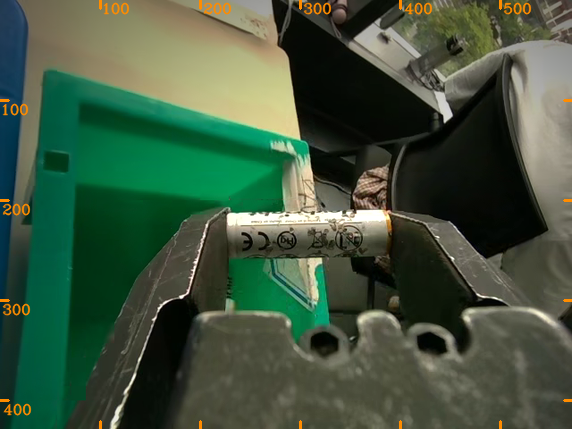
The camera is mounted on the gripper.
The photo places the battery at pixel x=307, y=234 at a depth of four inches.
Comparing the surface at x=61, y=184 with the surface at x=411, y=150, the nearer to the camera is the surface at x=61, y=184.
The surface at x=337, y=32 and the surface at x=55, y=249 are forty-two inches apart.
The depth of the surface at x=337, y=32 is forty inches.
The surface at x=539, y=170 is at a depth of twenty-nine inches.
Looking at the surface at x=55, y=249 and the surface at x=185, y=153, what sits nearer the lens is the surface at x=55, y=249.
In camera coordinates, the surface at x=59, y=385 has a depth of four inches.
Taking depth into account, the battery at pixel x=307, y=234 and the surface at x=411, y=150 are thirty-five inches apart.
